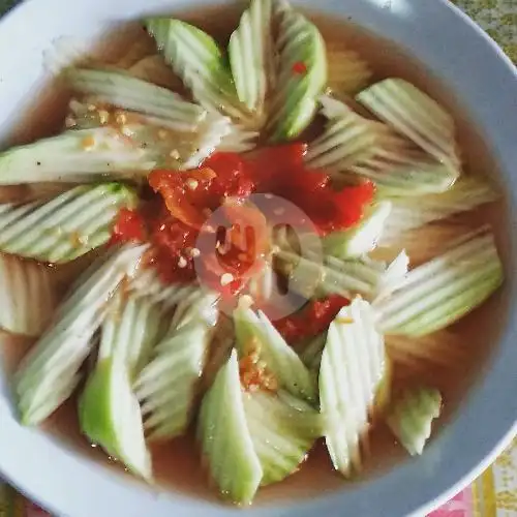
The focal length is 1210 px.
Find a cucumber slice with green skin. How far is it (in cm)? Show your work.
Pixel: (70, 339)
Endpoints: (21, 418), (126, 246)
Size in the image = √((126 - 21)² + (418 - 246)²) = 202 px
Actual size ≈ 6.0 cm
Depth = focal length · actual size / size in the image = 1210 · 6.0 / 202 = 35.9 cm
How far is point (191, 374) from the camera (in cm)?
35.9
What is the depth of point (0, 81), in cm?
37.7
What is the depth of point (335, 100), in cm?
38.8
